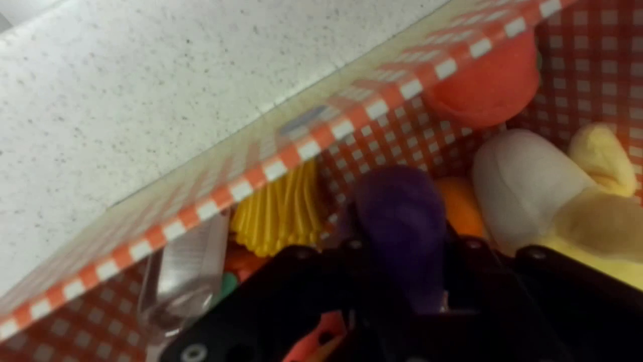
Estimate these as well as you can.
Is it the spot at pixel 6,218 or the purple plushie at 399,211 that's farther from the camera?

Probably the spot at pixel 6,218.

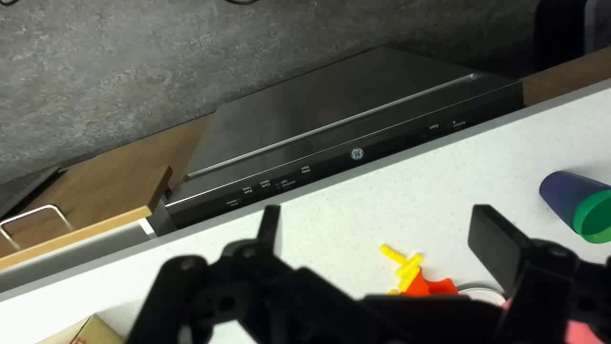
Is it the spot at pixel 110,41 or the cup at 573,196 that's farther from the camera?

Probably the spot at pixel 110,41.

